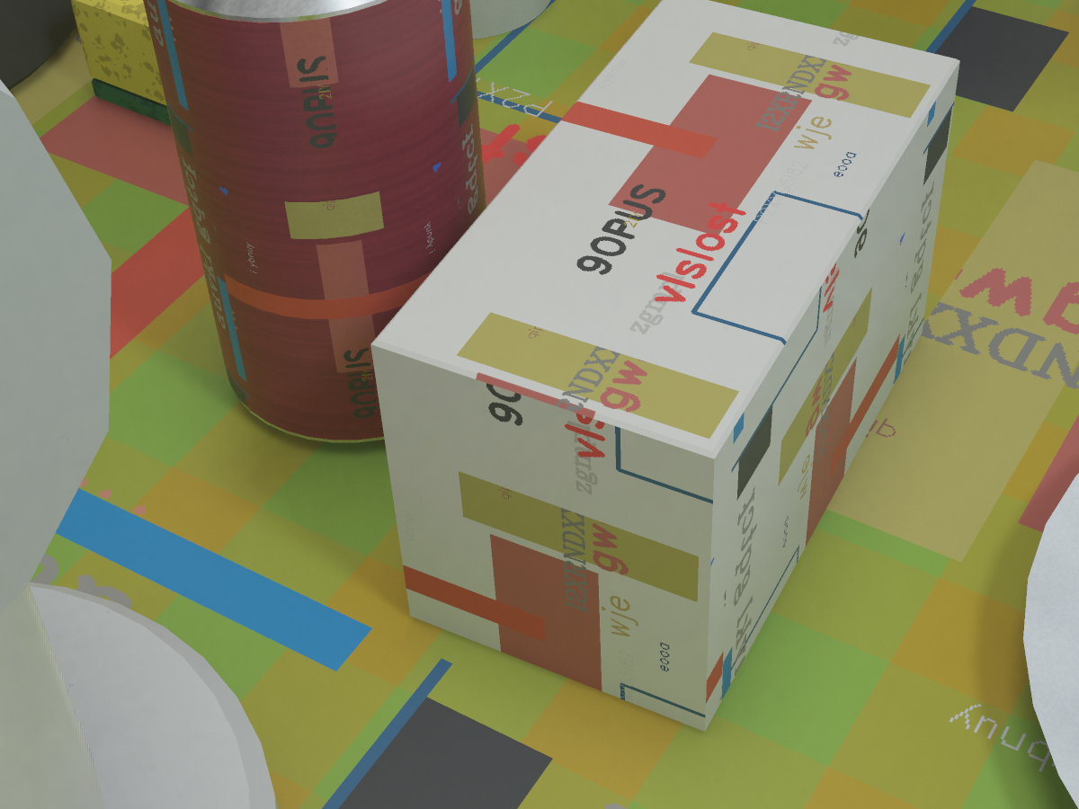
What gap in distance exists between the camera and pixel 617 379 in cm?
32.3

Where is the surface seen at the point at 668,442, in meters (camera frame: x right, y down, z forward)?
(0.022, 0.007, 0.312)

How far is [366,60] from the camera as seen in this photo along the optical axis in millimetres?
353

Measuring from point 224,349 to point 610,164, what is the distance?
111 mm

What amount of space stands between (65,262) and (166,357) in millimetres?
266

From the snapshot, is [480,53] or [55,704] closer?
[55,704]

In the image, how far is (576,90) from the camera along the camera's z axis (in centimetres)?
52.6

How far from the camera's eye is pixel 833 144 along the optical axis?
1.212ft

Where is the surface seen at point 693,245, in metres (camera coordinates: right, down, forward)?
(0.029, -0.030, 0.349)

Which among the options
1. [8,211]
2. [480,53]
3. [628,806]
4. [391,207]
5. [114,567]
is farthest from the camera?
[480,53]

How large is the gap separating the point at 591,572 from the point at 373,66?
106 millimetres

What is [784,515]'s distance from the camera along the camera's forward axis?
0.37 m

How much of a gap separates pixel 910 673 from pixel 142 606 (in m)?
0.16

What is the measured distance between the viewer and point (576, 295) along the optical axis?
1.115 feet

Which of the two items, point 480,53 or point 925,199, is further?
point 480,53

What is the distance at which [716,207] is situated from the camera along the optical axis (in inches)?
14.04

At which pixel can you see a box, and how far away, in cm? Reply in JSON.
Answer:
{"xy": [665, 349], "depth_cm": 32.8}

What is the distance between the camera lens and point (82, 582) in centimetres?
40.1
